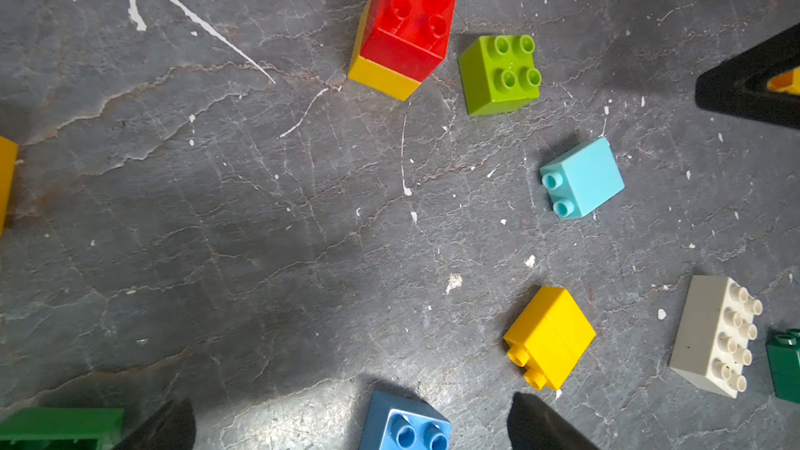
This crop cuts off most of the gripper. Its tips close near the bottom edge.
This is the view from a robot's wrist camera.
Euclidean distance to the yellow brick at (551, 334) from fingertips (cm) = 12.6
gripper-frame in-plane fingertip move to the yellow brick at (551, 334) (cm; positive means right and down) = [10.2, 3.2]
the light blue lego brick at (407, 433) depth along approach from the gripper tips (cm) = 2.5
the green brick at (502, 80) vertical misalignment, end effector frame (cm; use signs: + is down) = -7.7
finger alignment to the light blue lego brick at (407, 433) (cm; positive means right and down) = [2.3, 4.3]
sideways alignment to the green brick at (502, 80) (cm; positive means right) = 7.3
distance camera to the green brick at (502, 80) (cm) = 16.0
